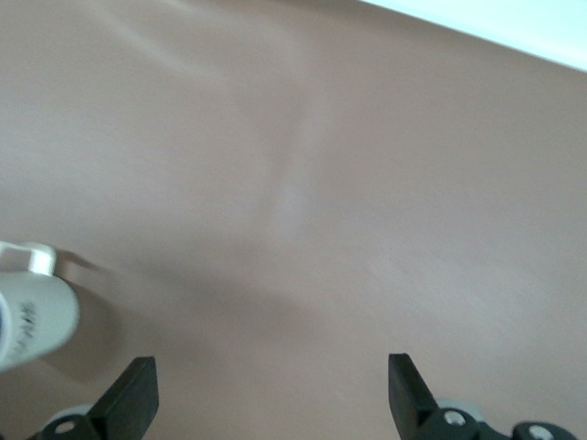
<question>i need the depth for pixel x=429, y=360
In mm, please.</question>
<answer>about 372 mm</answer>
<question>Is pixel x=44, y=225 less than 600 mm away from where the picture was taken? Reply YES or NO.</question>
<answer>YES</answer>
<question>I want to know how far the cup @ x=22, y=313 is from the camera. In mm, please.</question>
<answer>about 306 mm</answer>
